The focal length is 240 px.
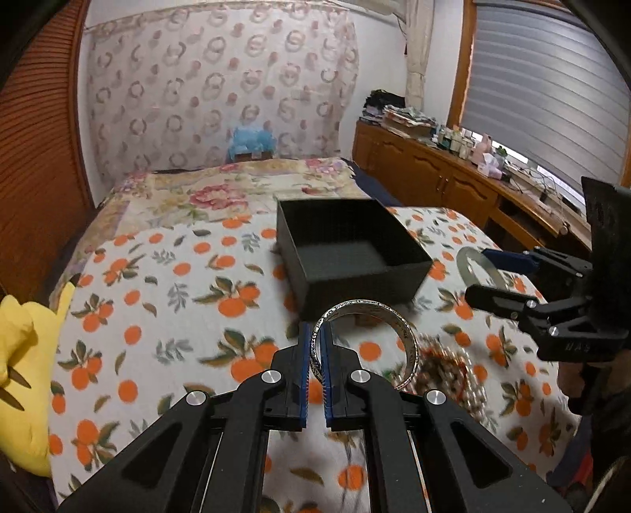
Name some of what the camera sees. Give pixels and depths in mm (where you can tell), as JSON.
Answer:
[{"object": "yellow cloth", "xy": [24, 355]}, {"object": "wooden dresser", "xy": [446, 177], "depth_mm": 1289}, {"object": "orange-print bedspread", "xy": [157, 300], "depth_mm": 207}, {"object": "engraved silver cuff", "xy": [366, 342], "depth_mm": 206}, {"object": "black box", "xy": [347, 251], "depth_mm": 299}]

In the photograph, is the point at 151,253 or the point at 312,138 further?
the point at 312,138

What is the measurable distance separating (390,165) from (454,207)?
0.698 meters

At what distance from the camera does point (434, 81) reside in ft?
4.692

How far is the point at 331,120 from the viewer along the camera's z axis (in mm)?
1858

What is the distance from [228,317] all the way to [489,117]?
2.044 m

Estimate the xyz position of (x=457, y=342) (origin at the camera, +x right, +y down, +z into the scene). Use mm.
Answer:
(148, 77, 213)

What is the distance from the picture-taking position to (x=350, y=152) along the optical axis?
2177mm

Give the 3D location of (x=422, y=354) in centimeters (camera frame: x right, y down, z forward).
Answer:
(9.4, 7.6, 18.8)

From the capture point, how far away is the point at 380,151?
1825 mm

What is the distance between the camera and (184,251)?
0.868 feet

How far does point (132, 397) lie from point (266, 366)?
0.121 meters

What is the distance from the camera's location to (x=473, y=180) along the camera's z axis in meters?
1.116

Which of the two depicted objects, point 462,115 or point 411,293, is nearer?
point 411,293

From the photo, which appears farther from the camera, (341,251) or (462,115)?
(462,115)

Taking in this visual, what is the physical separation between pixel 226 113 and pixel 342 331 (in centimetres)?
201.4

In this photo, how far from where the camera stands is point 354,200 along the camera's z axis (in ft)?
0.941

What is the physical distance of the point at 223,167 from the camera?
3.966 feet
